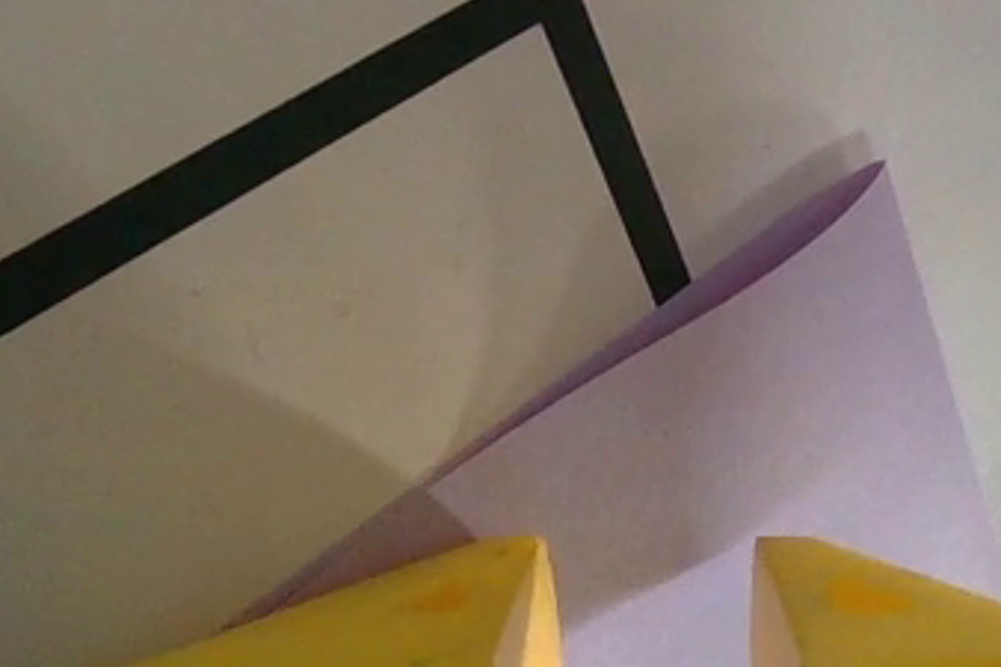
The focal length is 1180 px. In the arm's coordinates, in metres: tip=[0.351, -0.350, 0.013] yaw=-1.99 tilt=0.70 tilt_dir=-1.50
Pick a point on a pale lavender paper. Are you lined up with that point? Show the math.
Pale lavender paper: pixel (777, 401)
Where the gripper would land, going straight down: (608, 569)
Gap right in the image: about 0.019 m
Gap up in the image: about 0.011 m
Image right, in the arm's axes = (cos(yaw), sin(yaw)) = (cos(-1.99), sin(-1.99)) = (-0.407, -0.913)
Image up, in the arm's axes = (-sin(yaw), cos(yaw)) = (0.913, -0.407)
Move = gap right * image right + gap up * image up = 0.019 * (-0.407, -0.913) + 0.011 * (0.913, -0.407) = (0.002, -0.022) m
Goal = tip + move = (0.351, -0.350) + (0.002, -0.022) = (0.353, -0.372) m
Length of the move = sqrt(0.002^2 + (-0.022)^2) = 0.022 m
Lined up (within 0.02 m)? 0.022 >= 0.02, so no
